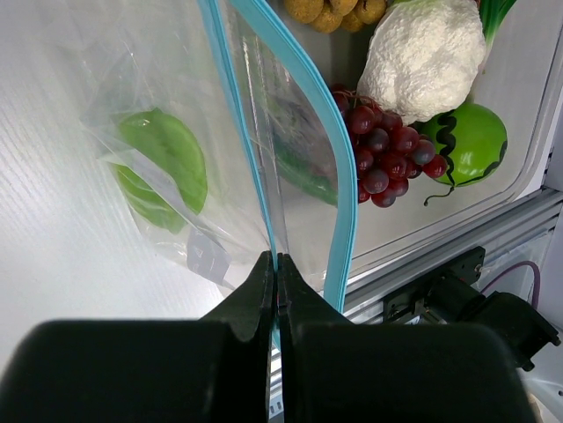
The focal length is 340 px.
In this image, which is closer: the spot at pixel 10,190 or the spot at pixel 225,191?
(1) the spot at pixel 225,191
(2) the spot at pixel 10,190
(2) the spot at pixel 10,190
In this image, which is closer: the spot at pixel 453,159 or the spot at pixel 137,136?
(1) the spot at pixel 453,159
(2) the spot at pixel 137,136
(2) the spot at pixel 137,136
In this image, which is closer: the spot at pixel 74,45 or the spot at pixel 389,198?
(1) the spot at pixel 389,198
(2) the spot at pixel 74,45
(2) the spot at pixel 74,45
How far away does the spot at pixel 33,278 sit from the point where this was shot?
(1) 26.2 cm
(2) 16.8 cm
(1) 26.2 cm
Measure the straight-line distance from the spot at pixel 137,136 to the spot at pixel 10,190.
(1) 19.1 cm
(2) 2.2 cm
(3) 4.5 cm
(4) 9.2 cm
(4) 9.2 cm
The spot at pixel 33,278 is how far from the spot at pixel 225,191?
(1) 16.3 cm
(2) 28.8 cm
(1) 16.3 cm
